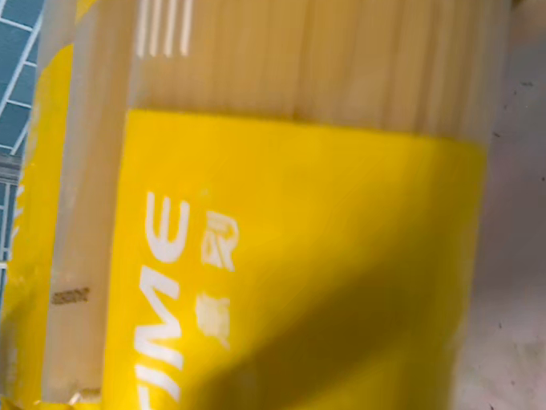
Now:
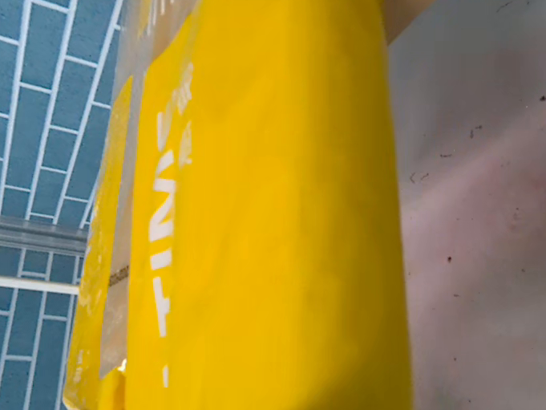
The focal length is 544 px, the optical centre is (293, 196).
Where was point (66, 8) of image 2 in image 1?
out of view
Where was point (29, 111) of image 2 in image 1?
out of view
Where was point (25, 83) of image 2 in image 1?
out of view
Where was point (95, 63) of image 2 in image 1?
out of view
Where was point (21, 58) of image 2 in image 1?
out of view
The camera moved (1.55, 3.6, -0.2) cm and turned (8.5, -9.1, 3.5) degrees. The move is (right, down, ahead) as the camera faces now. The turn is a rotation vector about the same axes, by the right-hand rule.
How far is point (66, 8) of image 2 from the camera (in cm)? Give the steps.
Same point in image 1: out of view, so can't triangulate
Depth ≈ 56.3 cm
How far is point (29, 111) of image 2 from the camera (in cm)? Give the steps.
Same point in image 1: out of view, so can't triangulate
Depth ≈ 67.8 cm
